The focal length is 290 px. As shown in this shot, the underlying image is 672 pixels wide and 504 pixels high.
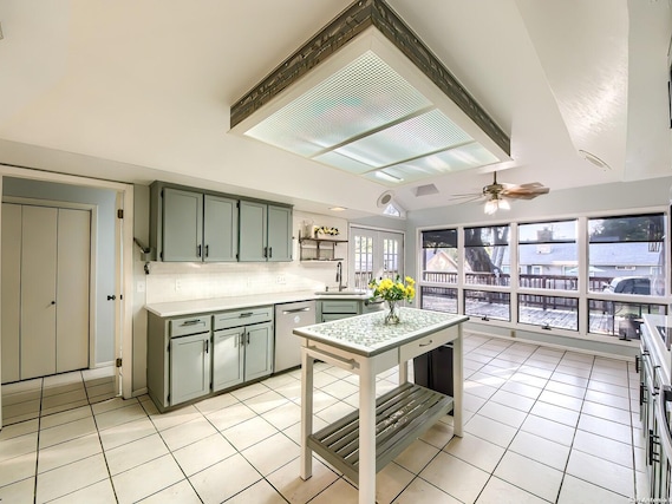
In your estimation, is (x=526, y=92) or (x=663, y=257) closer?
(x=526, y=92)

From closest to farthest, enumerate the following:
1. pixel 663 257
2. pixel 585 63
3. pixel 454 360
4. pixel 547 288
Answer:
pixel 585 63 < pixel 454 360 < pixel 663 257 < pixel 547 288

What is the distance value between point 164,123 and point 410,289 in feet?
7.92

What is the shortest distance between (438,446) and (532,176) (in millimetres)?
3907

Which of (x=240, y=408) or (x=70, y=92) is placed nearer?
(x=70, y=92)

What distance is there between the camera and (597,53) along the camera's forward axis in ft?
3.64

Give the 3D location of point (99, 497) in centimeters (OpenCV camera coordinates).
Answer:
(-145, 152, 186)

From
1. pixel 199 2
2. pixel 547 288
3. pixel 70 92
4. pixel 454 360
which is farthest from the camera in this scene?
pixel 547 288

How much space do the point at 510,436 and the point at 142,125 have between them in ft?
12.9

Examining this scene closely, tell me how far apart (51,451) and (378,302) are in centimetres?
355

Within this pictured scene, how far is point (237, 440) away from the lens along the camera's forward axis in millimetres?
2387

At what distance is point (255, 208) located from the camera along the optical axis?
381cm

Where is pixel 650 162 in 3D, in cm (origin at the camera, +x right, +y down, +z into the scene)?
(252, -72, 215)

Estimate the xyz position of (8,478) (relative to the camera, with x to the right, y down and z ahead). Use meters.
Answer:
(-2.15, 1.50, 2.04)

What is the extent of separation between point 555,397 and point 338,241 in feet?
11.4

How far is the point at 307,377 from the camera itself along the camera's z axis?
2.01 metres

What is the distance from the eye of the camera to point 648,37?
1.03 metres

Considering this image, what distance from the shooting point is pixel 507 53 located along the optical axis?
5.49 feet

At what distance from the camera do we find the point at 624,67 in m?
1.14

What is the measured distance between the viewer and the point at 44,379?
358 cm

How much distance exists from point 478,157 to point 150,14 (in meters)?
2.60

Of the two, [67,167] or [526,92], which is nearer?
[526,92]

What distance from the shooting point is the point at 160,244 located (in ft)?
10.2
